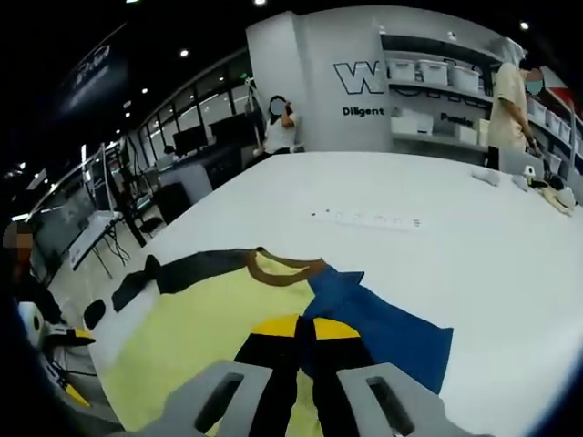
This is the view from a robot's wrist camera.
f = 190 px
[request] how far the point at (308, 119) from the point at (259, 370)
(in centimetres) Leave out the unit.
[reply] 251.2
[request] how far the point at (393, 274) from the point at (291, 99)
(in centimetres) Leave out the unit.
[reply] 239.1
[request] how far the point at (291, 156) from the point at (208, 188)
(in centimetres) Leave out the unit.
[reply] 141.8
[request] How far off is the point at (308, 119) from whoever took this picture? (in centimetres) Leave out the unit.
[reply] 213.4
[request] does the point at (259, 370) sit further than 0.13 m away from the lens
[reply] No
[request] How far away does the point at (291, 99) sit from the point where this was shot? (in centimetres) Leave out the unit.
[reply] 197.6
